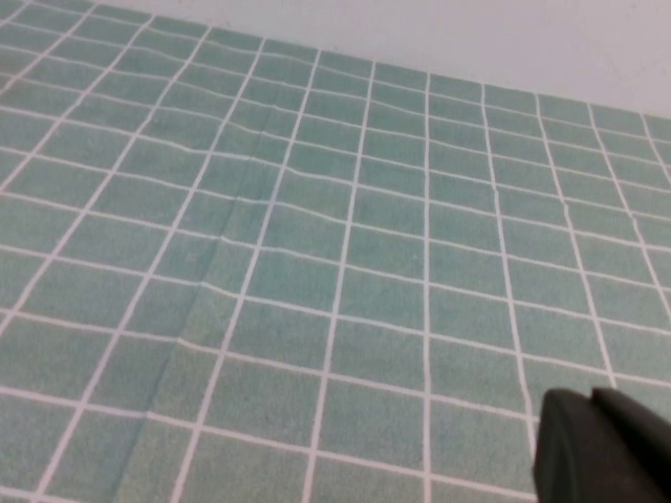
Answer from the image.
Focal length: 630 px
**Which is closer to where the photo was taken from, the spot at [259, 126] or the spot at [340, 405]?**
The nearer one is the spot at [340, 405].

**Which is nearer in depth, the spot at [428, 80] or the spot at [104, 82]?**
The spot at [104, 82], it seems.

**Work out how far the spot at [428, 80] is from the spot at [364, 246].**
About 25.1 cm.

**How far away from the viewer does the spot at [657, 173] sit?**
49.5 cm from the camera.

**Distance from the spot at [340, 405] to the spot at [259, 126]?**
Just about 23.7 cm.

